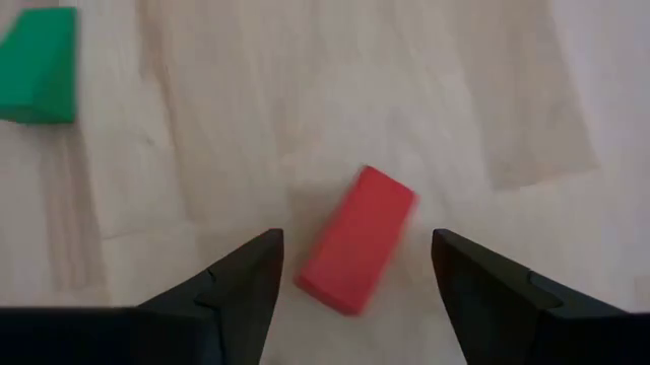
To tow the green block at pixel (38, 66) further from the centre of the photo, which side of it should the rope be tied to, right or left?
Answer: left
If the red block at pixel (358, 238) and the green block at pixel (38, 66) swapped places, on which side of the green block at pixel (38, 66) would the red block at pixel (358, 238) then be in the image, left or right?
Answer: left
